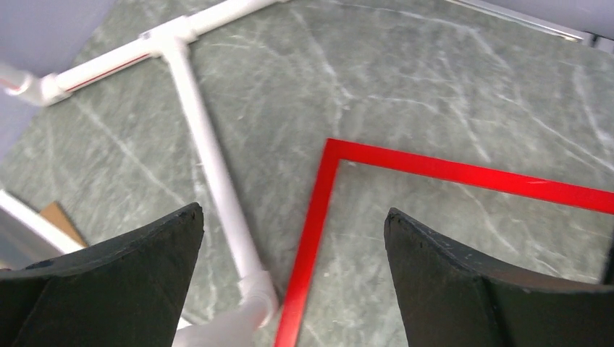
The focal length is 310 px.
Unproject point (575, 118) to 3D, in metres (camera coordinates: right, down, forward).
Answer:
(0.314, -0.067, 0.360)

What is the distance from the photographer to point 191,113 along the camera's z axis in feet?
1.24

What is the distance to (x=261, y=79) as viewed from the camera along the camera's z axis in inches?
16.11

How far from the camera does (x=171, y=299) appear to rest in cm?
11.4

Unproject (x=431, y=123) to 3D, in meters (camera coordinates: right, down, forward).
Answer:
(0.150, -0.063, 0.374)

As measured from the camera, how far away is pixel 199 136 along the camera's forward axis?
37.1cm

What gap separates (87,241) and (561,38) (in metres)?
0.64

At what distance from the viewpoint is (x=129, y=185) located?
1.281 ft

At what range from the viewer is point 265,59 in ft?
1.36

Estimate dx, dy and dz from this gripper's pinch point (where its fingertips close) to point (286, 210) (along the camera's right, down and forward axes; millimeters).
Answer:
(-17, 24, 215)

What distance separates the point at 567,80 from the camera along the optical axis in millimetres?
371

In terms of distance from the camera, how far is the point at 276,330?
13.18 inches

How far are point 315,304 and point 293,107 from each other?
0.23 meters

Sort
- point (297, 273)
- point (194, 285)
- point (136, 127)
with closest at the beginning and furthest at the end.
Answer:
1. point (297, 273)
2. point (194, 285)
3. point (136, 127)

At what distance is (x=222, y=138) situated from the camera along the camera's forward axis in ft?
1.29

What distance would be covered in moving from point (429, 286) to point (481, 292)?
0.03 meters

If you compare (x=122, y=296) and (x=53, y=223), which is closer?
(x=122, y=296)

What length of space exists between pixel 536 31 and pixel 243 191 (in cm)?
41.9

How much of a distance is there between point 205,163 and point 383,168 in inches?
8.18

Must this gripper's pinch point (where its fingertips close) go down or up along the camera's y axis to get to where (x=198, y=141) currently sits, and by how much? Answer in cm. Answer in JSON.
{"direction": "up", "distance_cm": 5.8}

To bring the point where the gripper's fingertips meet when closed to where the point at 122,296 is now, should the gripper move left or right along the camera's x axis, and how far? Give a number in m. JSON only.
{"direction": "left", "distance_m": 0.044}

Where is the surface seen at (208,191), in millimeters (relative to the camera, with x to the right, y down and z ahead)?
(-118, 20, 378)

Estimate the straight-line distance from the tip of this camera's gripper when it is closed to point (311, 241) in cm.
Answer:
19.2

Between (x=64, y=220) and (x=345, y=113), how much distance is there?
37.4 centimetres

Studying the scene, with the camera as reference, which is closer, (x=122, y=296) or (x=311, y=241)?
(x=122, y=296)

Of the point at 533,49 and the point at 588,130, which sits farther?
the point at 533,49

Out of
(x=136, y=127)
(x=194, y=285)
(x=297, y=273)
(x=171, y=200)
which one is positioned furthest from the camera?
(x=136, y=127)
